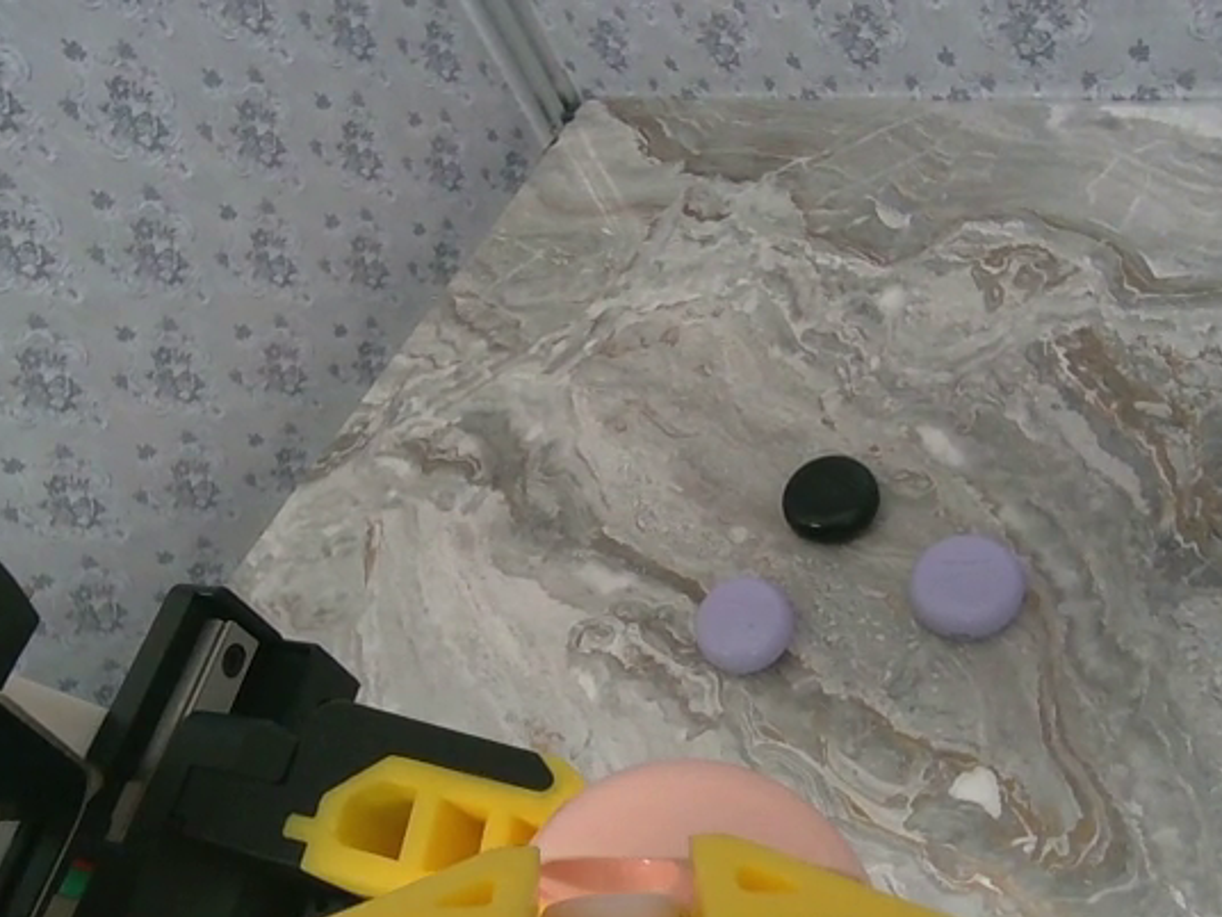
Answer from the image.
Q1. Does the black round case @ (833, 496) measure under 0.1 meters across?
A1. Yes.

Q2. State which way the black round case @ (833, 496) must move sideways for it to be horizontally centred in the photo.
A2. Left.

